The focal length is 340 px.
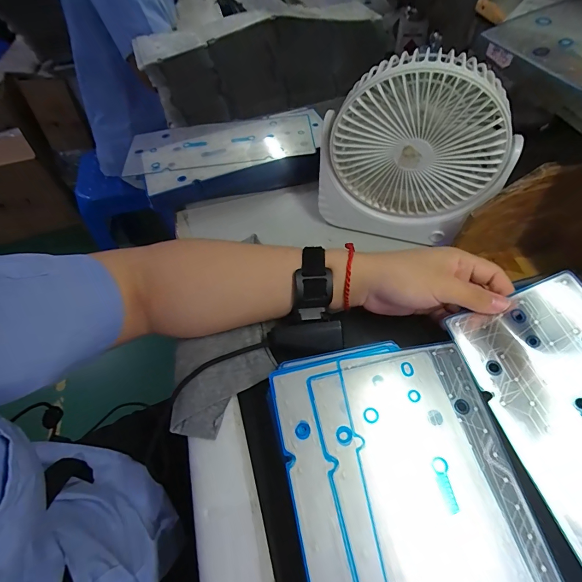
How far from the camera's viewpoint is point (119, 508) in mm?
415

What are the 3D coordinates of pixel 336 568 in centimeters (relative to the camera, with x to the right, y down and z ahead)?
(3.0, 18.3, 22.7)

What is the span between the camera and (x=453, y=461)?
0.255 meters

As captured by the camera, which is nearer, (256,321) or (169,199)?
(256,321)

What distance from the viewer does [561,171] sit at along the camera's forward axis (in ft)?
1.008

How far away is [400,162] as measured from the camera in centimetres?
34.7

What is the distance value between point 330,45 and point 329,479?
0.689m

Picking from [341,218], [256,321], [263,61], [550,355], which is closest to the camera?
[550,355]

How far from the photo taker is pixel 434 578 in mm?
220

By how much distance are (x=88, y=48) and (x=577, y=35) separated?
85.5 cm

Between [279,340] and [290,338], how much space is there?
0.012 metres

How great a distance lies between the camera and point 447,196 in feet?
1.199

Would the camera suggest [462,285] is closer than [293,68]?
Yes

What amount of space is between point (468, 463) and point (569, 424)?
0.075m

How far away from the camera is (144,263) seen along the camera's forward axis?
13.11 inches

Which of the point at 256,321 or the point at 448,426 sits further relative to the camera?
the point at 256,321

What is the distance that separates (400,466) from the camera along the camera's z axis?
256 mm

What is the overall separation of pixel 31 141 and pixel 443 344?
5.513ft

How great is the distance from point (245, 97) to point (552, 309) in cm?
60.2

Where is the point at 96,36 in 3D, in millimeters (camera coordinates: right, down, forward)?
(-381, -498, 657)

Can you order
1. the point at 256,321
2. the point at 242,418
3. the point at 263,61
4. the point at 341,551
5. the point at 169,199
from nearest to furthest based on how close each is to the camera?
the point at 341,551 → the point at 242,418 → the point at 256,321 → the point at 169,199 → the point at 263,61

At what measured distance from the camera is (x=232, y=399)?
1.080 feet

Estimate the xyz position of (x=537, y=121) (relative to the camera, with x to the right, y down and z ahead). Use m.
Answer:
(0.420, -0.288, 0.568)
